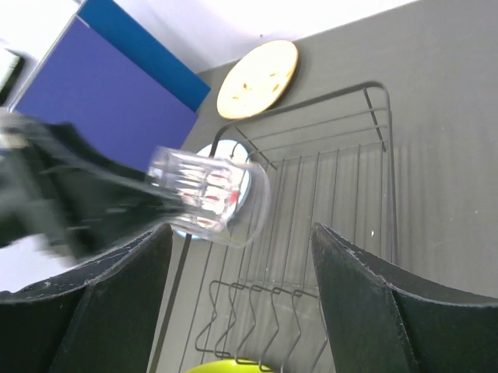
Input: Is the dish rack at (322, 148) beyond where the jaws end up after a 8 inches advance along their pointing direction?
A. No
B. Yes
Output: B. Yes
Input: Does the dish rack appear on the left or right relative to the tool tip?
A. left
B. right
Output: B. right
